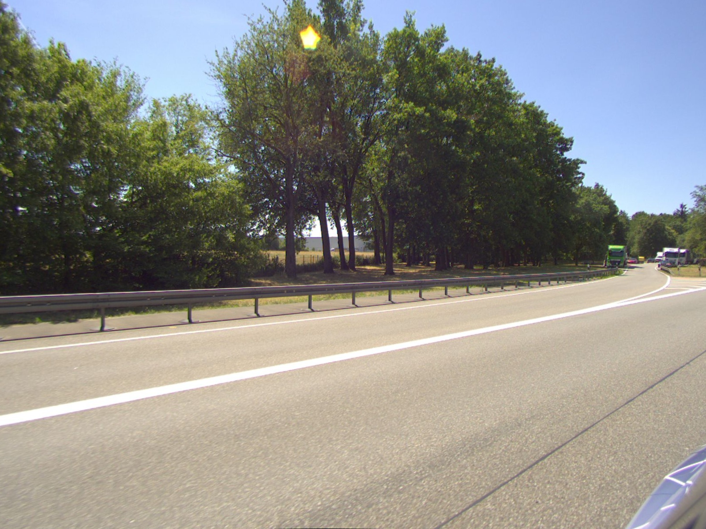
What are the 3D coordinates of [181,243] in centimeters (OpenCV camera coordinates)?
(-629, -73, 1565)

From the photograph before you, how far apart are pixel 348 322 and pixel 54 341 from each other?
6.00m

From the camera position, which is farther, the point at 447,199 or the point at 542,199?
the point at 542,199

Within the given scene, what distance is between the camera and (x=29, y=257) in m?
12.8

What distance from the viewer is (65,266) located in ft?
47.1

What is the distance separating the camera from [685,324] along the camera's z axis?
10544 mm

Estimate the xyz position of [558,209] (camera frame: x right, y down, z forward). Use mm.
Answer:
(26778, -6982, 58919)

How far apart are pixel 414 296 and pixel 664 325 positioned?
352 inches

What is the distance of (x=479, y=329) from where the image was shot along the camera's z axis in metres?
9.79

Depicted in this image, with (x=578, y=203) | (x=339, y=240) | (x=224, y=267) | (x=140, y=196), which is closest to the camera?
(x=140, y=196)

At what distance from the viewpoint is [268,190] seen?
33581 millimetres

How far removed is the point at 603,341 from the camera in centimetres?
824

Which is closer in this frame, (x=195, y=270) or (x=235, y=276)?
(x=195, y=270)

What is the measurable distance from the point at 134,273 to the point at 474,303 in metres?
12.2

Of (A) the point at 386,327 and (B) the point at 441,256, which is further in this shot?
(B) the point at 441,256

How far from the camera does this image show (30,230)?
12662 mm

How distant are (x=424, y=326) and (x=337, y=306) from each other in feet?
16.2

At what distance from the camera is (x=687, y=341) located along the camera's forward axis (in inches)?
327

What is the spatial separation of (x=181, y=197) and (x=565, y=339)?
13.2m

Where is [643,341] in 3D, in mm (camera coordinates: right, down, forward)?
(5325, 1361, 8402)

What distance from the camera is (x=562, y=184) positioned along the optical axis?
61.9 metres

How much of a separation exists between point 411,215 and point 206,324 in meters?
28.0

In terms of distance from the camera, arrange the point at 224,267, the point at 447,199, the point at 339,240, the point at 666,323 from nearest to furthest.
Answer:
the point at 666,323, the point at 224,267, the point at 447,199, the point at 339,240
